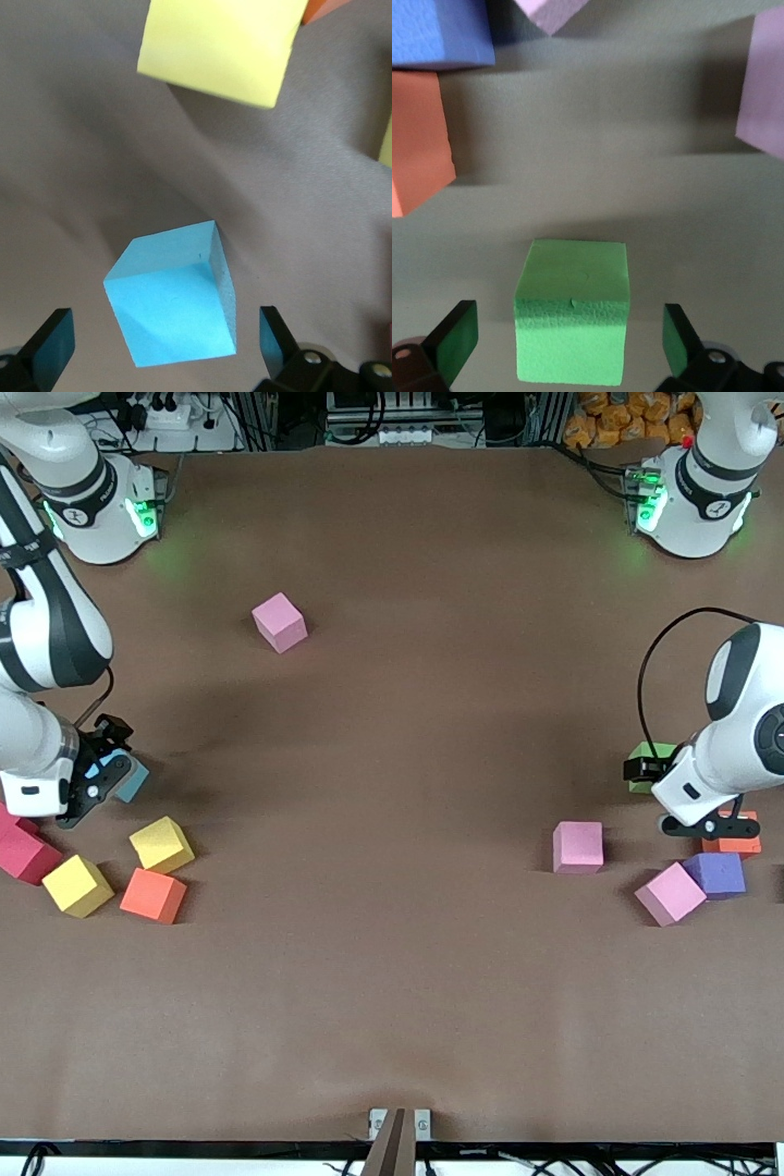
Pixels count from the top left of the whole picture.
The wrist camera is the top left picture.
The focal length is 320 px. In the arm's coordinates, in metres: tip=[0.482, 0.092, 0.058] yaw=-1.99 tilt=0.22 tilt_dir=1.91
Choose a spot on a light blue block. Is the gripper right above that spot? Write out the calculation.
Light blue block: at (171, 297)
Going straight down, the gripper lands at: (168, 310)
Offset right in the picture ~ 0.003 m
Offset up in the picture ~ 0.009 m
Picture right, in the arm's axes = (cos(yaw), sin(yaw)) = (cos(-1.99), sin(-1.99)) = (-0.407, -0.913)
Picture up, in the arm's axes = (-sin(yaw), cos(yaw)) = (0.913, -0.407)
Move = offset right * picture right + offset up * picture up = 0.003 * (-0.407, -0.913) + 0.009 * (0.913, -0.407) = (0.007, -0.006) m
Target = tip + move = (0.482, 0.092) + (0.007, -0.006) = (0.489, 0.086) m
Length of the move = sqrt(0.007**2 + (-0.006)**2) = 0.009 m
Lined up (within 0.02 m)? 0.009 < 0.02, so yes
